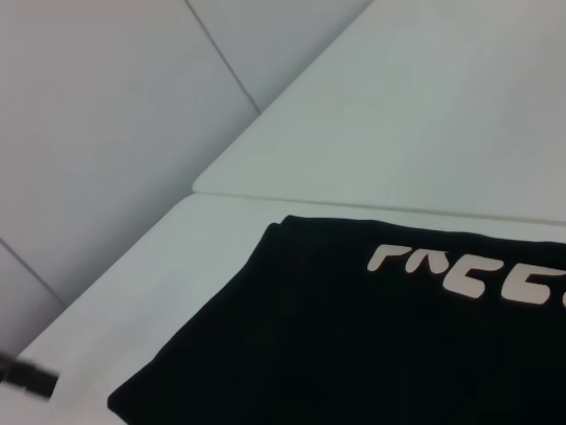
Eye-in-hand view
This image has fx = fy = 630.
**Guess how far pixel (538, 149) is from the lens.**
Close to 19.6 inches.

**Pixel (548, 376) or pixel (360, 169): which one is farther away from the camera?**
Pixel (360, 169), it's more distant.

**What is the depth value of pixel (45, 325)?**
Close to 32.0 inches.

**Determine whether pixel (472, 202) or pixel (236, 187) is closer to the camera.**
Pixel (472, 202) sits closer.

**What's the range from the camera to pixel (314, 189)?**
The camera is 25.6 inches from pixel (314, 189).

